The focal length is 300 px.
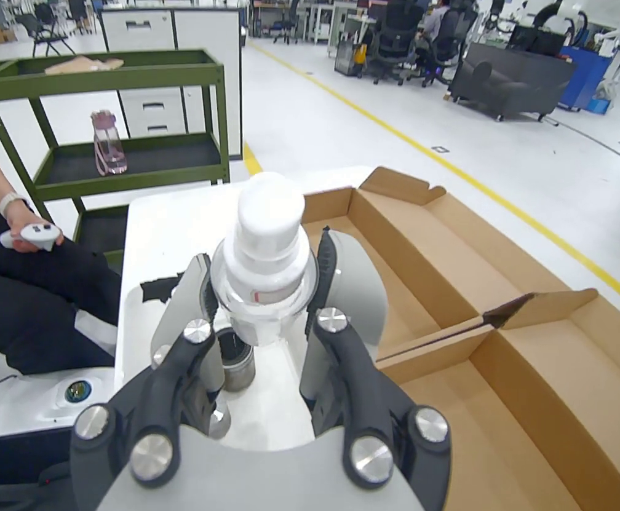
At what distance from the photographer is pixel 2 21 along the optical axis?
361.1 cm

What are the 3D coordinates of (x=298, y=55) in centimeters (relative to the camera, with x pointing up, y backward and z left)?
(342.0, -490.4, 21.0)

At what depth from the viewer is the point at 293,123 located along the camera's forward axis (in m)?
2.596

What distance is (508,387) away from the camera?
1.165 ft

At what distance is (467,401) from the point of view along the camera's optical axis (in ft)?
1.189

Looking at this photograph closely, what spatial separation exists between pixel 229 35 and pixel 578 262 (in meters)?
2.150

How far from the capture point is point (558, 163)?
7.859 ft

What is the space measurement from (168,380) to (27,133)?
3.160 meters

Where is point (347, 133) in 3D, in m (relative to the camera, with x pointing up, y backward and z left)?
(1.026, -2.497, -0.301)

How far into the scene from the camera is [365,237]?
1.850ft

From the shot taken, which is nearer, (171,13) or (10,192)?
(10,192)

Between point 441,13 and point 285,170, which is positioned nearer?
point 285,170

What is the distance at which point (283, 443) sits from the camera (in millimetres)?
310

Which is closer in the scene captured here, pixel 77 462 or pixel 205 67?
pixel 77 462

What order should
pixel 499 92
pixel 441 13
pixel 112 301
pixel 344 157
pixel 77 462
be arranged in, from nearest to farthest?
1. pixel 77 462
2. pixel 112 301
3. pixel 344 157
4. pixel 499 92
5. pixel 441 13

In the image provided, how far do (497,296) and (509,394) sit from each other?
145 millimetres

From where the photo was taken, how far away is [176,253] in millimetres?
501

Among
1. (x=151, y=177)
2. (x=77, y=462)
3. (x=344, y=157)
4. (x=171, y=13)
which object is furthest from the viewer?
(x=344, y=157)

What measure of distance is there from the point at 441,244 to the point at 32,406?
32.49 inches

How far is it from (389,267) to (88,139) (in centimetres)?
254.2

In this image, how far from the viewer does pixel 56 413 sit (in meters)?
0.488

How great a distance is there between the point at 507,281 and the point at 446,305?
0.186m

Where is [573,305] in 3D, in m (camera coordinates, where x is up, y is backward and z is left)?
(-0.072, -0.442, -0.380)
